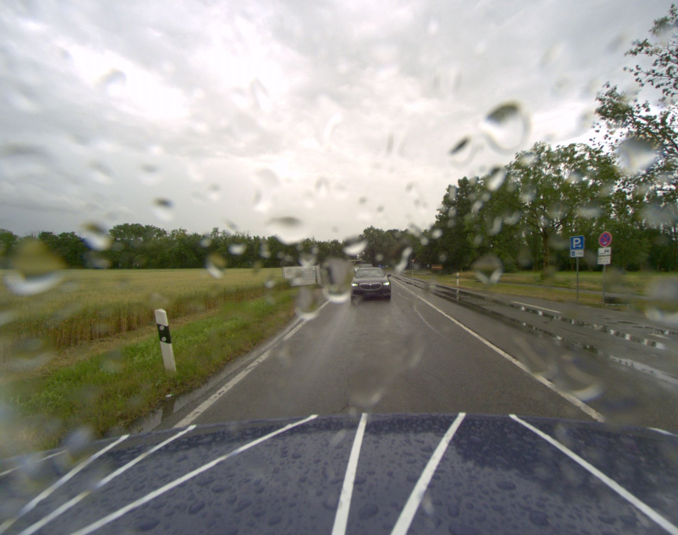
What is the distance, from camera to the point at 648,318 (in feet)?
27.8

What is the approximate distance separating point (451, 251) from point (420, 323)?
44.1 metres

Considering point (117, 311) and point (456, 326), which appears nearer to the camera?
point (456, 326)

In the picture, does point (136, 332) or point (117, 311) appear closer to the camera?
point (117, 311)

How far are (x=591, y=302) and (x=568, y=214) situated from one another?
14649 mm

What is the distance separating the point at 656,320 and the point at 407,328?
8218mm

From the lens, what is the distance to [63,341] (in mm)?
7518

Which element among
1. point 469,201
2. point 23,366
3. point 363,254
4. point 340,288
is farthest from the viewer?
point 363,254

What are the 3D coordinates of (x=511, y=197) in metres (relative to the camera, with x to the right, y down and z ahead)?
(16.66, -6.73, 26.17)

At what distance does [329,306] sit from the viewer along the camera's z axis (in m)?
12.2

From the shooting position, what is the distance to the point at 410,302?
12213 millimetres

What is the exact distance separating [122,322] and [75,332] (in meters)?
1.31

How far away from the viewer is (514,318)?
8372 mm

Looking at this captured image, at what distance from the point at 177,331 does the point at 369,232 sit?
2853 inches

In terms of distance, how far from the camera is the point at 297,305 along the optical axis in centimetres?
1270

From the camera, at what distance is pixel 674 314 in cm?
871

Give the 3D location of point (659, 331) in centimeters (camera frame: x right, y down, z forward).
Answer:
(828, 165, 662)

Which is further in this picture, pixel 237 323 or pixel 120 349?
pixel 237 323

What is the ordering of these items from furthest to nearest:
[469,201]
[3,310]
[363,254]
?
[363,254]
[469,201]
[3,310]

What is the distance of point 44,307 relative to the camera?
8.95m

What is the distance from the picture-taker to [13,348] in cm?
657

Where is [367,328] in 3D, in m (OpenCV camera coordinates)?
(0.80, 1.61, 7.58)

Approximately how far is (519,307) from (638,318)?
349cm
